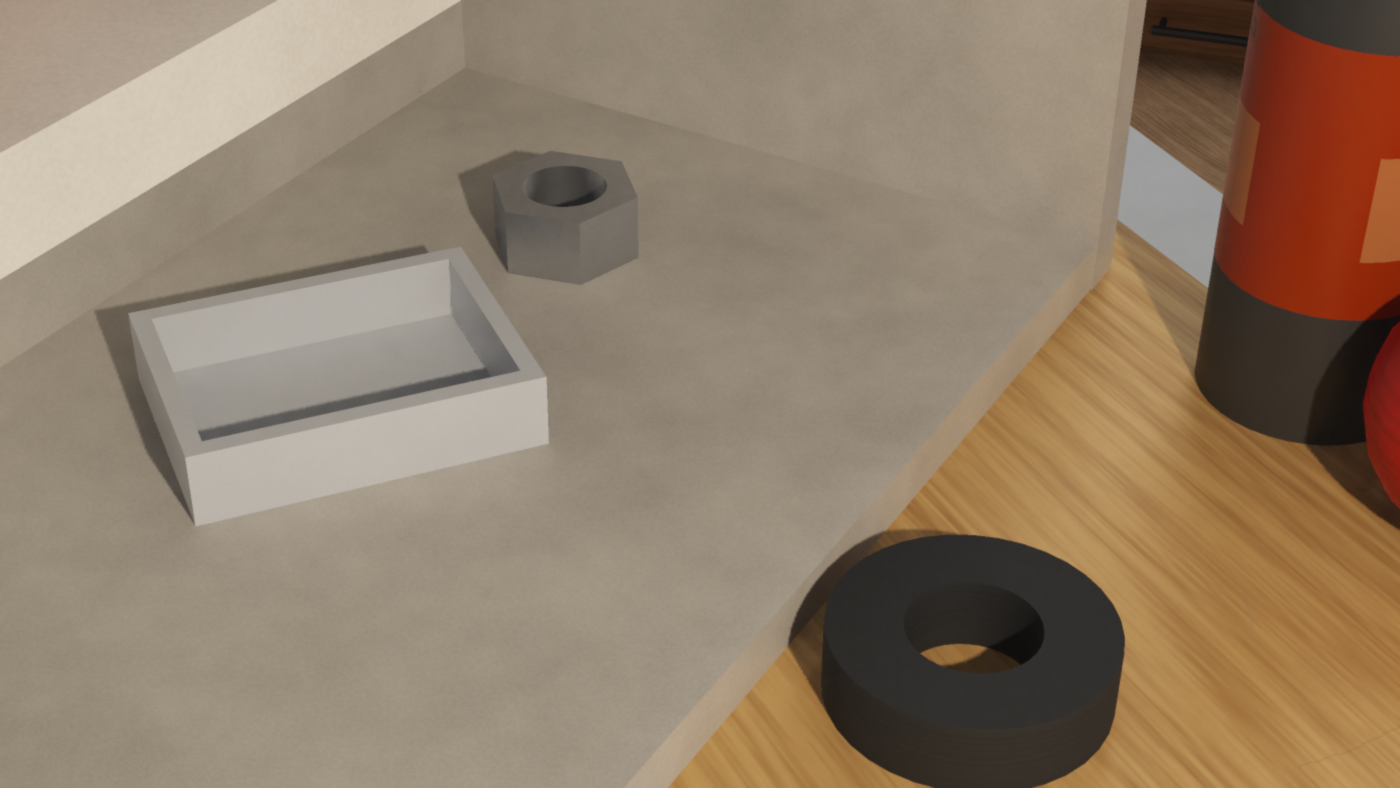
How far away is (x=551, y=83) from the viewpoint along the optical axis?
72.9cm

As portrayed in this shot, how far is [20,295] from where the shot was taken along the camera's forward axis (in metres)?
0.591

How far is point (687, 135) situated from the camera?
0.706 m

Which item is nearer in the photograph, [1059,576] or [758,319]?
[1059,576]

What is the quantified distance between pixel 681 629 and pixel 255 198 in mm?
236

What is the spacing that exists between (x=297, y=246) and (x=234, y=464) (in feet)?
0.429

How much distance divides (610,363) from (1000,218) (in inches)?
5.53

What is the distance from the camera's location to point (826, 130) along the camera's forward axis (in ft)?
2.234

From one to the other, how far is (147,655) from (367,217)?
0.658ft

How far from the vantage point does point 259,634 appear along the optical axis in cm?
50.3

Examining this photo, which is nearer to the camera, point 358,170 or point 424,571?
point 424,571

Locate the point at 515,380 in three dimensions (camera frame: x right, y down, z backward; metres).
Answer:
(-0.046, -0.003, -0.552)

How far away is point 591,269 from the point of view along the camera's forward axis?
2.066 feet

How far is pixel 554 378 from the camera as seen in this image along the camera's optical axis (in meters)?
0.590

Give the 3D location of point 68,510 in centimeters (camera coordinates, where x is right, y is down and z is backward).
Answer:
(-15.5, 2.9, -54.0)

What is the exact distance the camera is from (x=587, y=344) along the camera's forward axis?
604mm

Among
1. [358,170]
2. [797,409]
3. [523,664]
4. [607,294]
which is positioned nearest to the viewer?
[523,664]
